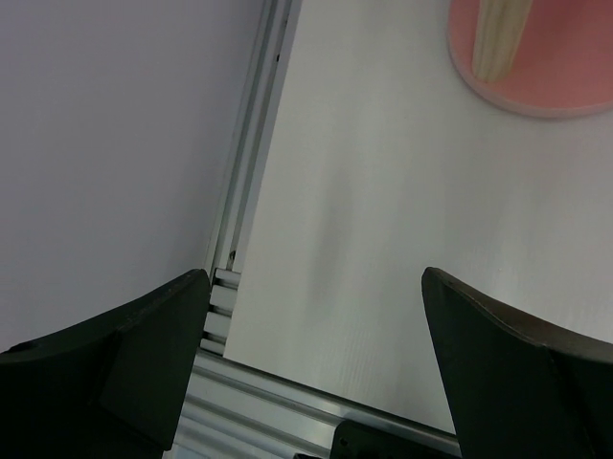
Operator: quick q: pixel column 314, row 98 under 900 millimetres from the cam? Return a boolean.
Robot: True
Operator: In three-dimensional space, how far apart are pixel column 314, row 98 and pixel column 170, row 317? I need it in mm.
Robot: 318 millimetres.
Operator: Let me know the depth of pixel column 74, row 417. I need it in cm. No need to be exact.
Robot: 7 centimetres.
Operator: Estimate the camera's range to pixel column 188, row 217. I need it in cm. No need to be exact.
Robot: 41 centimetres.
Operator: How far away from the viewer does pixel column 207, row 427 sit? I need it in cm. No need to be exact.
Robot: 37 centimetres.
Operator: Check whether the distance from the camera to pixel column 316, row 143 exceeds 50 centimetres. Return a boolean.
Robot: False
